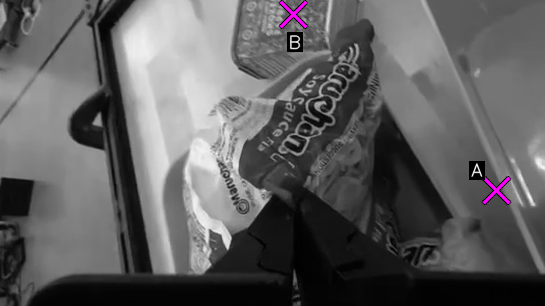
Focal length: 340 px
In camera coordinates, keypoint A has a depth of 177 millimeters.
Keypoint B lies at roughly 218 millimeters from the camera.
